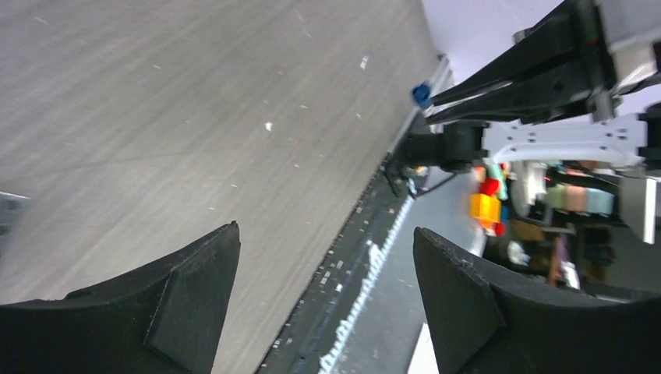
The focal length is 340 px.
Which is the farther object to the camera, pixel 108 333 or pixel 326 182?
pixel 326 182

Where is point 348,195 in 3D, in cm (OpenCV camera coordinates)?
(2.8, 1.0, 51.3)

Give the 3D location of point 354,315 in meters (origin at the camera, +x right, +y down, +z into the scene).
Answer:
(0.038, 0.197, 0.525)

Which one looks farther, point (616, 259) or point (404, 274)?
point (616, 259)

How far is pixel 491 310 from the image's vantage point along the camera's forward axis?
0.076 m

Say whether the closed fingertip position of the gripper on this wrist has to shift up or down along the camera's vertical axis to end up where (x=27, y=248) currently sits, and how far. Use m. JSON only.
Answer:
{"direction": "down", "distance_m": 0.023}

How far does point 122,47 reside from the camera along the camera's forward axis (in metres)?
0.271

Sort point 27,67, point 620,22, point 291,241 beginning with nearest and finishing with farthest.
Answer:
point 620,22
point 27,67
point 291,241

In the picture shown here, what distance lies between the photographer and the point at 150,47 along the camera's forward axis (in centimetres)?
28.7

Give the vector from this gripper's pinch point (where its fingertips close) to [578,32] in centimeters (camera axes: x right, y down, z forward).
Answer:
(15.0, -11.1, 4.9)

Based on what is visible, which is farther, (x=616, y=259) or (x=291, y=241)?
(x=616, y=259)

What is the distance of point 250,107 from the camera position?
0.370 m

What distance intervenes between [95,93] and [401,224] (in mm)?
514

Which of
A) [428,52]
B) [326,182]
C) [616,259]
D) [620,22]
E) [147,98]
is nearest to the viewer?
[620,22]

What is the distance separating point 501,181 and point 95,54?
3.408ft

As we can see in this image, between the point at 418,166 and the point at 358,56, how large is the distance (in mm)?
234

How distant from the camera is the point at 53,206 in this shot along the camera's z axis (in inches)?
9.40

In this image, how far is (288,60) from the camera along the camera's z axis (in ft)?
1.347

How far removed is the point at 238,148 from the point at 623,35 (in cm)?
31.2

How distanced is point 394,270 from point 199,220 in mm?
400

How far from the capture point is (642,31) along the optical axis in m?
0.149

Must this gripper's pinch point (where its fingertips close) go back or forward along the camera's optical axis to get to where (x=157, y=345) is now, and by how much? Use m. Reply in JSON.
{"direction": "back", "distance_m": 0.071}

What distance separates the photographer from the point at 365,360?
550 mm

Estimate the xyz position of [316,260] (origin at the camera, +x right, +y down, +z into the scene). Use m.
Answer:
(-0.018, 0.097, 0.459)

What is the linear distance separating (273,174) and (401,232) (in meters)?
0.330

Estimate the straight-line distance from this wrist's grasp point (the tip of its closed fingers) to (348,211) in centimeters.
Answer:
36.4

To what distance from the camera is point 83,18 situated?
25.0 cm
